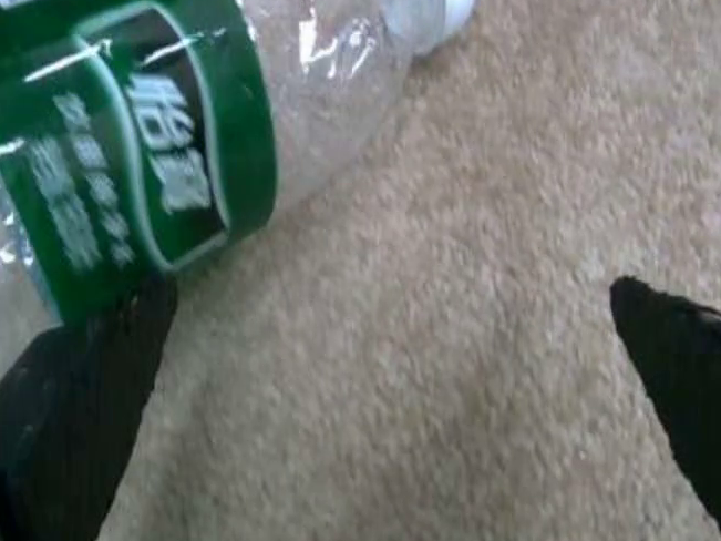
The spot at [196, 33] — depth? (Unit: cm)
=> 11.3cm or so.
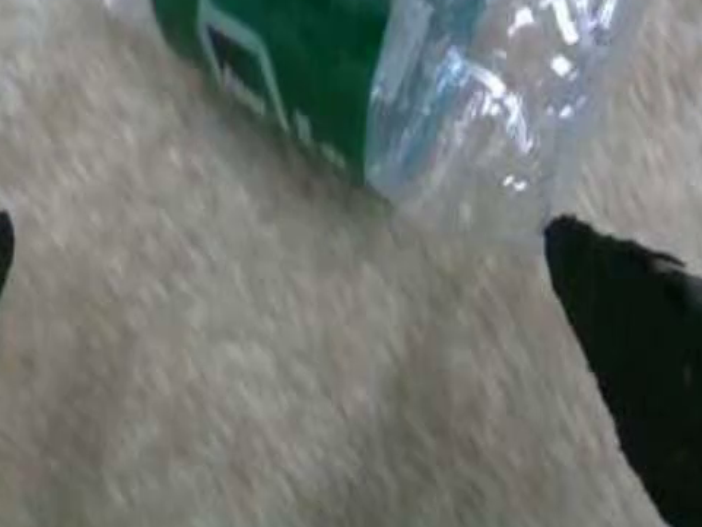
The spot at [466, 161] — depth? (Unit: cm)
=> 13.6cm or so.
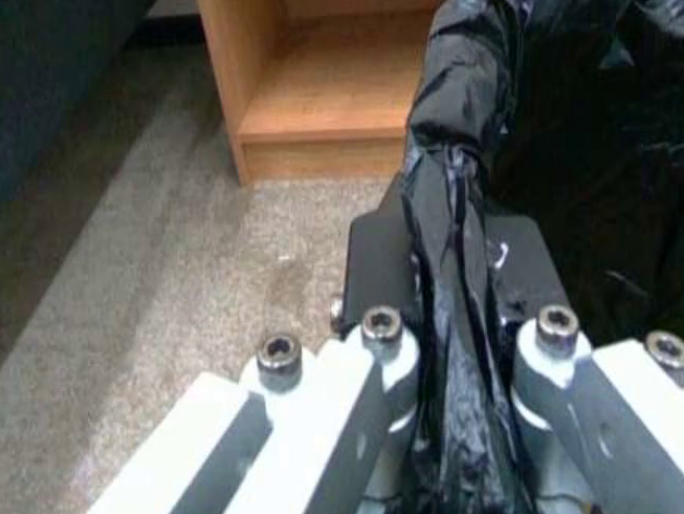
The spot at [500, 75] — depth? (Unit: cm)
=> 13.9cm or so.
